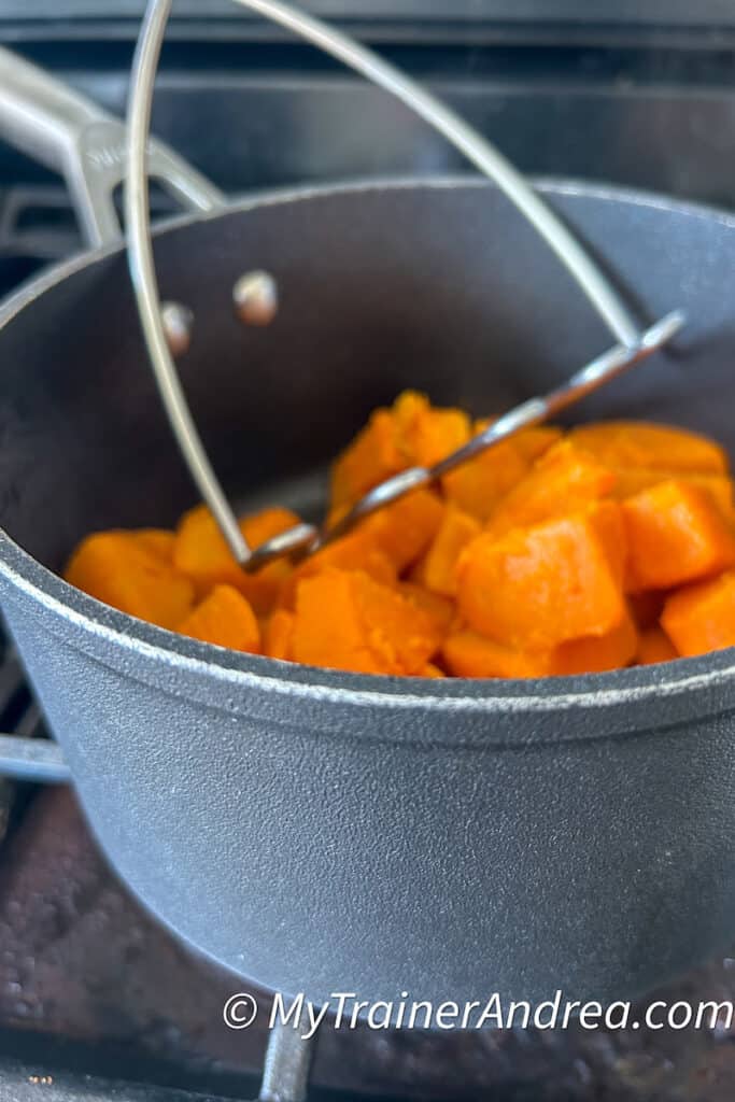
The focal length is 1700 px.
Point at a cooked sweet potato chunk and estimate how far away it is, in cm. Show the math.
Position in the image: (539, 584)
Endpoints: (457, 593), (616, 580)
Apparent size = √((616 − 457)² + (593 − 580)²) = 160 px
Real size ≈ 3.7 cm
Distance from the camera = focal length × real size / apparent size = 1700 × 3.7 / 160 = 39.3 cm
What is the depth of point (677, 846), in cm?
34.0
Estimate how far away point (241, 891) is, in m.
0.358
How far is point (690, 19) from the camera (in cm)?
50.4
